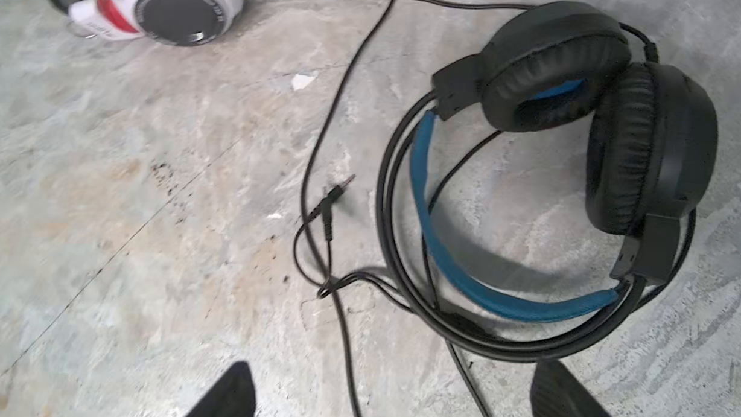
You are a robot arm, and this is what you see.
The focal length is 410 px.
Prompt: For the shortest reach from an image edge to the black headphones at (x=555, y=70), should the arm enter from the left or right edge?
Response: right

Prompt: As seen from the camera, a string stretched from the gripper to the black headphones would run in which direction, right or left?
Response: right

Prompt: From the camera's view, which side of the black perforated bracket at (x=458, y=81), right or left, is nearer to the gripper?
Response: left

